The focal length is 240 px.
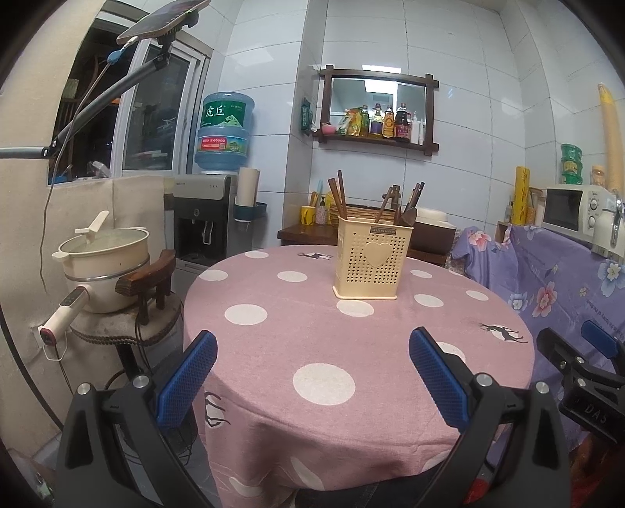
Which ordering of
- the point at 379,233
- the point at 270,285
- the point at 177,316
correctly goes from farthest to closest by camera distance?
1. the point at 177,316
2. the point at 270,285
3. the point at 379,233

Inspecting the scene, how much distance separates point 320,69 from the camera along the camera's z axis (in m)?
1.227

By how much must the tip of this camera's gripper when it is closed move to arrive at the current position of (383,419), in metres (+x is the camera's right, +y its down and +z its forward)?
(0.071, 0.122, 0.064)

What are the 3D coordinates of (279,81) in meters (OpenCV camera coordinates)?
(-0.175, -0.933, 0.972)

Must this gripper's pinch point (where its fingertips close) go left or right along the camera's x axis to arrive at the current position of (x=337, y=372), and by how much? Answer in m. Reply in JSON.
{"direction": "right", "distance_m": 0.029}

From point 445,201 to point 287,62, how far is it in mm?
1218

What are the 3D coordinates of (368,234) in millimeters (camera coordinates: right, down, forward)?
(102, -51, 428)

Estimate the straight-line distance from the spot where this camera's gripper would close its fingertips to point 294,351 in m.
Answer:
0.188

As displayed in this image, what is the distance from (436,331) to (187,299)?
445mm

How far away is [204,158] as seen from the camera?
3.056ft

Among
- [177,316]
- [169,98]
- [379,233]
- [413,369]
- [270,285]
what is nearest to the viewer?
[413,369]

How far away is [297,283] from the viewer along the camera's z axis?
523 mm

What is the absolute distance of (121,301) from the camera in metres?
0.442

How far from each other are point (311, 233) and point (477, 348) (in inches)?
35.74

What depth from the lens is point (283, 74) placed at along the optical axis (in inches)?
37.56

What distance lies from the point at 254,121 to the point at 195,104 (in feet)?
1.178

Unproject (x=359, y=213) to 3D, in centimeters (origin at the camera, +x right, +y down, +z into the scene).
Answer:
(20.7, -21.6, 102.9)

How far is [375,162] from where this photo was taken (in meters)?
1.338

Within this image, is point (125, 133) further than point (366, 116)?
No

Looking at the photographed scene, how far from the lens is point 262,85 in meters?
0.995

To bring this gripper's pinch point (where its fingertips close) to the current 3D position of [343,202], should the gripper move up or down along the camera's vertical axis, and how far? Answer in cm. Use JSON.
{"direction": "up", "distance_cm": 15.2}

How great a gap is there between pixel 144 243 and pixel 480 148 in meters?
1.757

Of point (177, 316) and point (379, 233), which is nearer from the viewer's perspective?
point (379, 233)

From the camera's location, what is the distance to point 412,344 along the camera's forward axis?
0.106 metres

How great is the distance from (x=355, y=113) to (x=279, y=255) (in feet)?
3.474

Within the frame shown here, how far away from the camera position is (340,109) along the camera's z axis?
130.3 centimetres

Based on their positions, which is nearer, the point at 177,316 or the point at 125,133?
the point at 177,316
